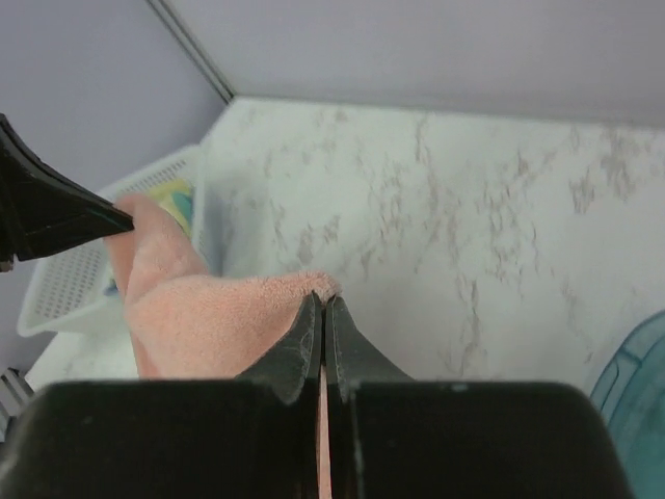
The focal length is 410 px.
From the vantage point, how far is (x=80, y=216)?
32.3 cm

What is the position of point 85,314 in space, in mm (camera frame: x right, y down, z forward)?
(-360, 94, 592)

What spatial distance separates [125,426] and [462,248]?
19.93 inches

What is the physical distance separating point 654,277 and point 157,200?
659 mm

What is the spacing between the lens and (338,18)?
0.603m

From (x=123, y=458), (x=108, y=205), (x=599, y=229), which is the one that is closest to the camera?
(x=123, y=458)

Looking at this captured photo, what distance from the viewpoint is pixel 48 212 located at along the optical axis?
1.012 feet

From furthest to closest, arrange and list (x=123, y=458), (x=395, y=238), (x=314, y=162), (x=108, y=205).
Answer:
(x=314, y=162) > (x=395, y=238) > (x=108, y=205) > (x=123, y=458)

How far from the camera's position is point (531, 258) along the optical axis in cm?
46.3

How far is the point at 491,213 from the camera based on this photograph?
512mm

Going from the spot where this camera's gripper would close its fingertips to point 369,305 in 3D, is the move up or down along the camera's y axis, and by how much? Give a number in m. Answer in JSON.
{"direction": "down", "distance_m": 0.049}

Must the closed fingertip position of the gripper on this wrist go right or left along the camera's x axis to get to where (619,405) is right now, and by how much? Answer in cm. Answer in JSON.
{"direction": "right", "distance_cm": 22.1}

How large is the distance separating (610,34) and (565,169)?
149 mm

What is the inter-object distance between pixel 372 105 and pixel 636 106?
1.257ft

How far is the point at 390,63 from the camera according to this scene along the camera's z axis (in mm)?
627

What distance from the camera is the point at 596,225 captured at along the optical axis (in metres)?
0.452

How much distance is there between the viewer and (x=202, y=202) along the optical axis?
0.604 m

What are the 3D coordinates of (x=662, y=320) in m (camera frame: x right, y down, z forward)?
(0.260, 0.055, 0.314)

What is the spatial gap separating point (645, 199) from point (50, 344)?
100.7cm

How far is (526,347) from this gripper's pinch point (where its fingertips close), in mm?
347

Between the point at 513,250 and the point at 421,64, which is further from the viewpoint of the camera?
the point at 421,64

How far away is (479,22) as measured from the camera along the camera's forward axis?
1.631 ft

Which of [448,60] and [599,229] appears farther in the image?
[448,60]

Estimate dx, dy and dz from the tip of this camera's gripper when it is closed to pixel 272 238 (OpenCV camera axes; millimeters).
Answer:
(-90, -40, 499)

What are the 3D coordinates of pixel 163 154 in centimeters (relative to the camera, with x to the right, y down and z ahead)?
(-36.8, -21.2, 89.1)

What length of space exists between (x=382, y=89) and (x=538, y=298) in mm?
429

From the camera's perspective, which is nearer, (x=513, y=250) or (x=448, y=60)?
(x=513, y=250)
